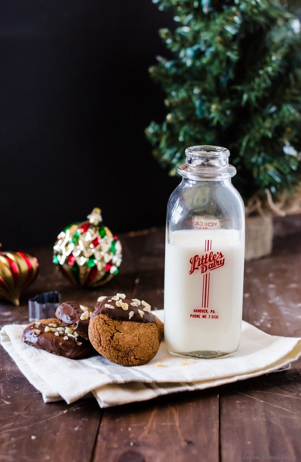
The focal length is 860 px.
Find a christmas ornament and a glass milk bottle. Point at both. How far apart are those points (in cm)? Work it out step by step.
Christmas ornament: pixel (88, 251), depth: about 109.9 cm
Glass milk bottle: pixel (204, 258), depth: about 82.6 cm
Offset in the image plane: about 13.2 cm
Depth offset = 109.9 - 82.6 = 27.3 cm
Straight-line distance = sqrt(offset in the image plane^2 + depth offset^2) = sqrt(13.2^2 + 27.3^2) = 30.3 cm
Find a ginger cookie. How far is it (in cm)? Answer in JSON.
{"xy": [124, 330], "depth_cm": 82.5}
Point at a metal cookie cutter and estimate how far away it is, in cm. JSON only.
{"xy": [43, 306], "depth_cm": 99.9}
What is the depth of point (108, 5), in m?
1.313
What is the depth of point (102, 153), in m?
1.372
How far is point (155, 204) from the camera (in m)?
1.477
